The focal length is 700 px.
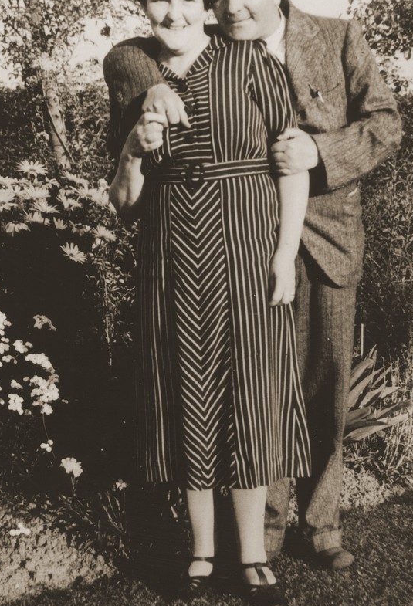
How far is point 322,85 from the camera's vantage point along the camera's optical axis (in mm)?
2480

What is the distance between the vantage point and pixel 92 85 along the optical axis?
5.58 meters

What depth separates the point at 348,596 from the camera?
262cm

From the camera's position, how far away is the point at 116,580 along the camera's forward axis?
279 centimetres

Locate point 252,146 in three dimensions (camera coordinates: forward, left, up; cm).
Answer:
(224, -14, 49)

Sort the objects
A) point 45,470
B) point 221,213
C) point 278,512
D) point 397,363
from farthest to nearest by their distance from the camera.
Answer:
point 397,363 → point 45,470 → point 278,512 → point 221,213

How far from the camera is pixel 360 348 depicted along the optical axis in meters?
4.04

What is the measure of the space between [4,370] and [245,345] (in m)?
1.70

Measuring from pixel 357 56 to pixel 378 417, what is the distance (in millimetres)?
1882

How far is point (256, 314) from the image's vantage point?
227cm

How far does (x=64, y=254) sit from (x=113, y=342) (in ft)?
1.71

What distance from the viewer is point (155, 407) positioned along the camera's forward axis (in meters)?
2.36

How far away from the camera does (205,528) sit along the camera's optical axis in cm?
244

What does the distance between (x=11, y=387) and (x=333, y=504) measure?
66.0 inches

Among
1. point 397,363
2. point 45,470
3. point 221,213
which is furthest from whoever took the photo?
point 397,363

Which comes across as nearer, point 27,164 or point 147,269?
point 147,269

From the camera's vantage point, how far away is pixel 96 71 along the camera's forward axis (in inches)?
218

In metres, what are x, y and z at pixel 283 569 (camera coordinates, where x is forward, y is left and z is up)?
(2.81, -0.32, -1.10)

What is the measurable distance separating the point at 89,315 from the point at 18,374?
47 cm

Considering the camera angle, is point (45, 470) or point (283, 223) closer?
point (283, 223)

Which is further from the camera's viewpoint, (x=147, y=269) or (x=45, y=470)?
(x=45, y=470)

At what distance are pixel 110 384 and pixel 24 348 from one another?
1.71 ft

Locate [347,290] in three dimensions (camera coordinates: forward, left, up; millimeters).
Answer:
(2648, -532, 45)
